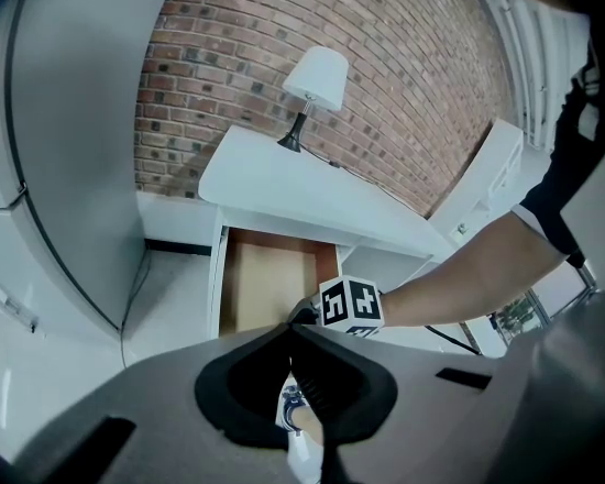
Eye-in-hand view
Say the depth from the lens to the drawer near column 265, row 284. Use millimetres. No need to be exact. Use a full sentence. The range from the camera to the drawer near column 265, row 284 is 421 millimetres.
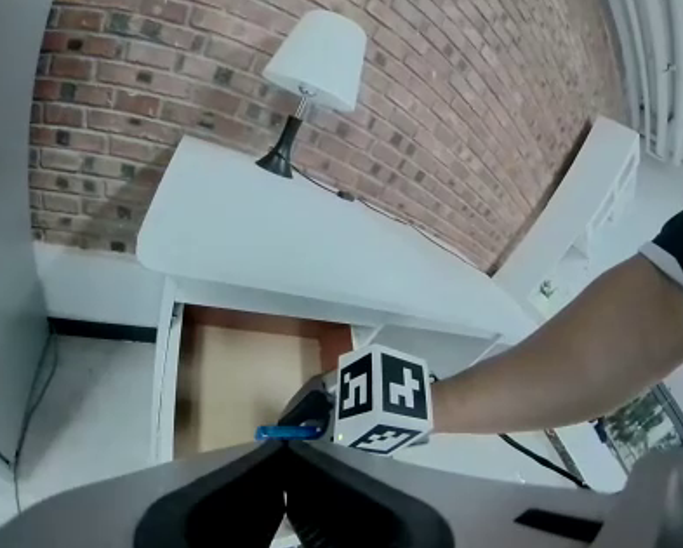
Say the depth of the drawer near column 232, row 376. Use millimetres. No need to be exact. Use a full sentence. The range from the camera to the drawer near column 232, row 376 is 378 millimetres.
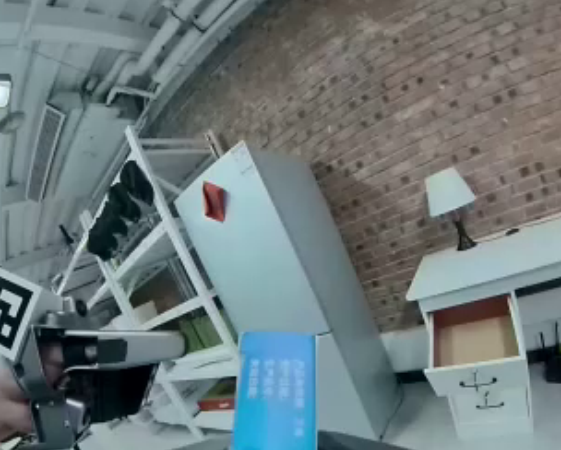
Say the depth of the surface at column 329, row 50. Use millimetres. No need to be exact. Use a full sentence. The range from the camera to the surface at column 329, row 50 is 1536 millimetres.
